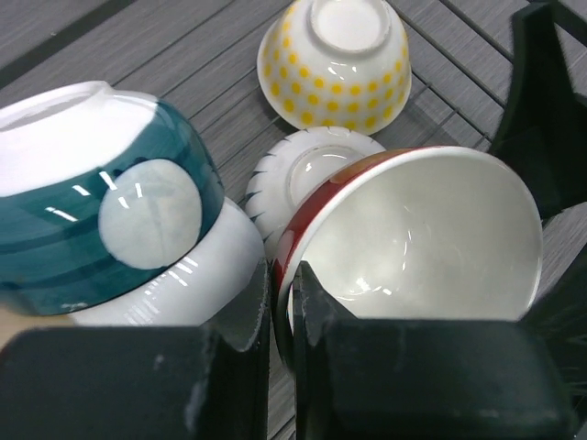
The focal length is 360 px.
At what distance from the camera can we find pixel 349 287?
0.186 metres

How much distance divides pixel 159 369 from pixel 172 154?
124 mm

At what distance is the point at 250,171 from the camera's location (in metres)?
0.284

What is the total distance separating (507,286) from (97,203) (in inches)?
6.63

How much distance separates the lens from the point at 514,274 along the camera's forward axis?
153 mm

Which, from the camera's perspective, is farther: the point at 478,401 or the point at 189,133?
the point at 189,133

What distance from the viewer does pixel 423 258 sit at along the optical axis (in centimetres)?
18.1

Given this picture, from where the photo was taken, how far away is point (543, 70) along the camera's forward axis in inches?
6.18

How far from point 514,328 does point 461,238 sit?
5.71 inches

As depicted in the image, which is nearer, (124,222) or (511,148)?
(124,222)

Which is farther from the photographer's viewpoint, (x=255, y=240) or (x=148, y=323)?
(x=255, y=240)

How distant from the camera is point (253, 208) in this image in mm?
217

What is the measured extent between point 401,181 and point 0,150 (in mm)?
154

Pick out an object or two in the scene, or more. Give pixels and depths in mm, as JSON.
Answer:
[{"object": "yellow-dotted bowl", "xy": [335, 60], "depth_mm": 236}, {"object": "red bowl", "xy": [413, 229], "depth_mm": 178}]

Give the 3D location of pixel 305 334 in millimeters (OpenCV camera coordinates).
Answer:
(2, 23, 73)

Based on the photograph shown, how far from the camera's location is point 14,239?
0.402 feet

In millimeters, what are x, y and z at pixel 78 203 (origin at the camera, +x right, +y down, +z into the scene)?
(-75, -6, 124)

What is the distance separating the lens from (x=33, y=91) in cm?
28.9
